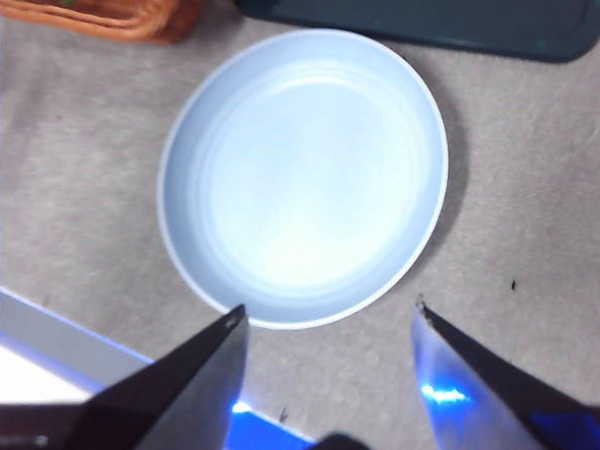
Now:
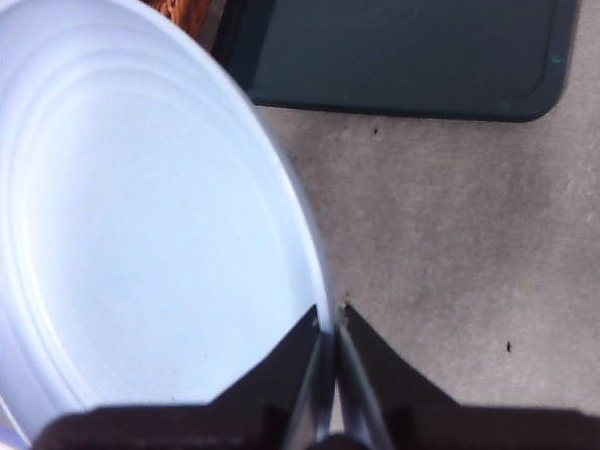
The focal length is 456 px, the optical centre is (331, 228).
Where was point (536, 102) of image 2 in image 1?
[574, 43]
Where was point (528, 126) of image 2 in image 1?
[562, 68]
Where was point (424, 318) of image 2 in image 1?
[432, 251]
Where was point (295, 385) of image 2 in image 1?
on the gripper
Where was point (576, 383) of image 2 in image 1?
[576, 324]
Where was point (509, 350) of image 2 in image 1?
[513, 289]
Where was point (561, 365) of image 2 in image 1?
[564, 306]
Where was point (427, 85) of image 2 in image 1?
[463, 17]
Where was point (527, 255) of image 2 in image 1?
[544, 197]
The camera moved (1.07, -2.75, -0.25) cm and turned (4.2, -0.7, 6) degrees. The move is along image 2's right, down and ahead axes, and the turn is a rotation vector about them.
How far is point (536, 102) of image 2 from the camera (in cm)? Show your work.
Same point in image 1: (574, 43)
Lens distortion: small
Without the rotation = (574, 43) rotated by (-4.2, 0.7, -6) degrees = (556, 56)
Disparity in y = 56 - 102 = -46 px
Pixels from centre = 56 - 228 = -172 px
Depth = (focal length × move down - pixels from centre × move ahead) / disparity = (456 × (-2.75) - (-172) × (-0.25)) / (-46) = (-1254 - 43) / (-46) = -1297 / (-46) = 28.2 cm
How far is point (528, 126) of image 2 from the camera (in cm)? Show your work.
Same point in image 1: (562, 68)
Lens distortion: small
Without the rotation = (562, 68) rotated by (-4.2, 0.7, -6) degrees = (547, 81)
Disparity in y = 81 - 126 = -45 px
Pixels from centre = 81 - 228 = -147 px
Depth = (focal length × move down - pixels from centre × move ahead) / disparity = (456 × (-2.75) - (-147) × (-0.25)) / (-45) = (-1254 - 36.75) / (-45) = -1290.75 / (-45) = 28.7 cm
